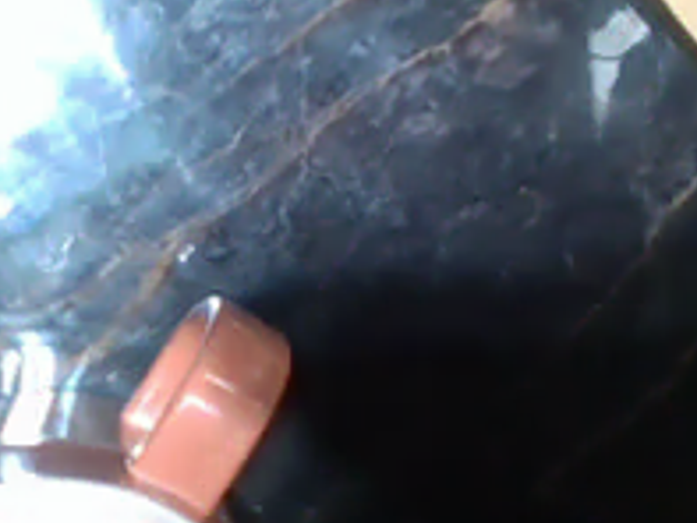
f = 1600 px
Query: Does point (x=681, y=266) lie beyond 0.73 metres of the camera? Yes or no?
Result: No.
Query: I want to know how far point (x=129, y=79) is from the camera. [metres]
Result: Point (x=129, y=79) sits about 0.340 metres away.
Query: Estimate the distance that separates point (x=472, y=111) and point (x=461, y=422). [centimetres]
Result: approx 6.8 centimetres
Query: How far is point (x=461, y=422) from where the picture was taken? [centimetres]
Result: I'd estimate 36.2 centimetres.
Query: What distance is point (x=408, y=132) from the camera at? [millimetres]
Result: Depth: 352 millimetres.
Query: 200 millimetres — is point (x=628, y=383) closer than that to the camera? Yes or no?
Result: No.
